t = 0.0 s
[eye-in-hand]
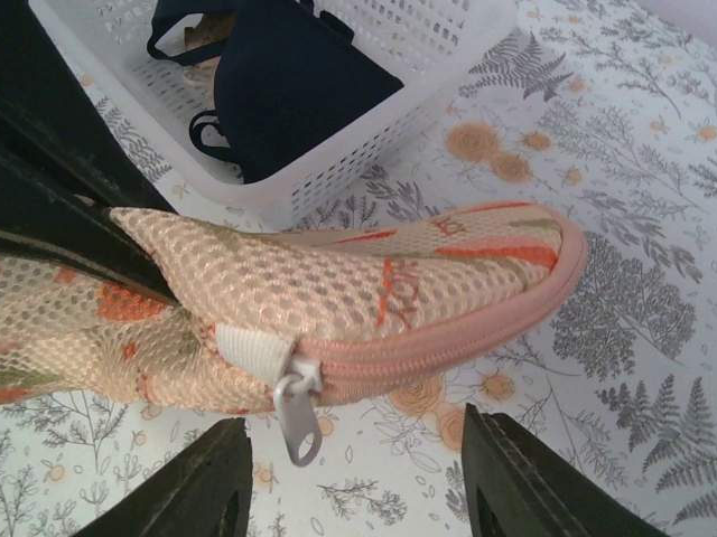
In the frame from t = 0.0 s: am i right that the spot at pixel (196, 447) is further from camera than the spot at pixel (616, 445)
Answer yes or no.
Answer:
no
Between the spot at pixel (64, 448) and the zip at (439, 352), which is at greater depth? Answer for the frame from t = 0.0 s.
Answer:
the spot at pixel (64, 448)
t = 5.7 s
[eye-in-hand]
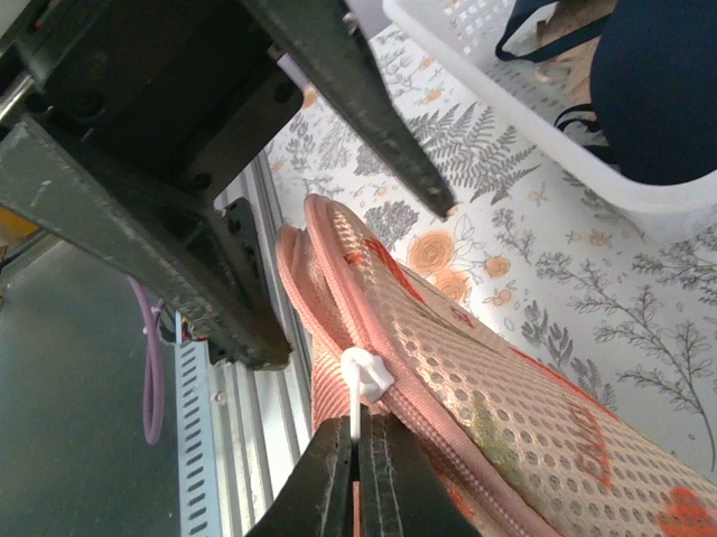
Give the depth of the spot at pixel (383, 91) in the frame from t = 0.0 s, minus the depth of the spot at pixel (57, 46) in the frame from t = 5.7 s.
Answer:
26.9 cm
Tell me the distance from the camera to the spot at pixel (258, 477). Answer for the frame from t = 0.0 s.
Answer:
8.4 cm
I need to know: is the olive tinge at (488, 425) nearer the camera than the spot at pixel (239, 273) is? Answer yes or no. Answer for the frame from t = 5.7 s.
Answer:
yes
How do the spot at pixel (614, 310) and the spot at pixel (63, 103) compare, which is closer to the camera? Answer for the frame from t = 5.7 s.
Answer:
the spot at pixel (63, 103)
